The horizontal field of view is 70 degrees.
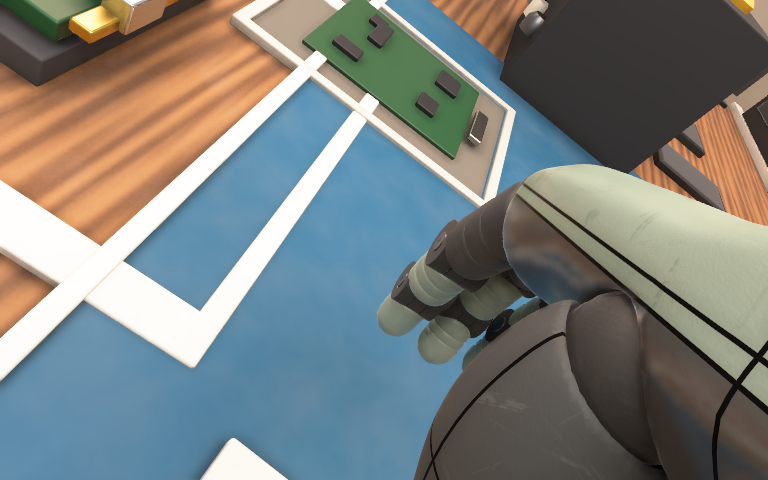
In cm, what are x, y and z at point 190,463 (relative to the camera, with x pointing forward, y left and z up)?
(25.2, 8.8, -10.2)

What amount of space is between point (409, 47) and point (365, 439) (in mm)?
451

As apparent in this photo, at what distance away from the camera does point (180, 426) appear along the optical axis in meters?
0.259

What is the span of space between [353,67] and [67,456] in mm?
403

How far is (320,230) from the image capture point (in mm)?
384

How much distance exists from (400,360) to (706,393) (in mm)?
296

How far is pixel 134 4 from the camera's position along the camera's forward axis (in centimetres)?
32.4

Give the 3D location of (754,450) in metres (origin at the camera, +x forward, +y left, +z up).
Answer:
(0.061, -0.041, -0.023)

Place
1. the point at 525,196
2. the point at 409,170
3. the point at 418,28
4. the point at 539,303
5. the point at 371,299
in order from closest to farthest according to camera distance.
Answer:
1. the point at 525,196
2. the point at 539,303
3. the point at 371,299
4. the point at 409,170
5. the point at 418,28

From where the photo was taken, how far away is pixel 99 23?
1.048 feet

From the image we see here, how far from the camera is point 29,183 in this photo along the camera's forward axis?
11.52 inches

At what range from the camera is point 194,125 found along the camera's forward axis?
38.3cm

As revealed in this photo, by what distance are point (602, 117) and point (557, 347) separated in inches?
27.55

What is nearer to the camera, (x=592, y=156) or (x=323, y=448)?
(x=323, y=448)

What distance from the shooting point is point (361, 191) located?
433mm

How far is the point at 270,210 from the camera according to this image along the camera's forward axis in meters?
0.368

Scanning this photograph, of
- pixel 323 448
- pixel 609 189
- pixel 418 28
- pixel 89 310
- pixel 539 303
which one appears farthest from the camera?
pixel 418 28

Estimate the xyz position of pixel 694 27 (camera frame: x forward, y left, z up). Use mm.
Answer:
(626, -352, 241)

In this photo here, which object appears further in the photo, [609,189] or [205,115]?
[205,115]

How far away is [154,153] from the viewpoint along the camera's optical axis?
350mm

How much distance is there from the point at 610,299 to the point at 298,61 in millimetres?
437

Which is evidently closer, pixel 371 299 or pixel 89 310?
pixel 89 310

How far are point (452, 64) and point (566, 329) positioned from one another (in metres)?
0.613
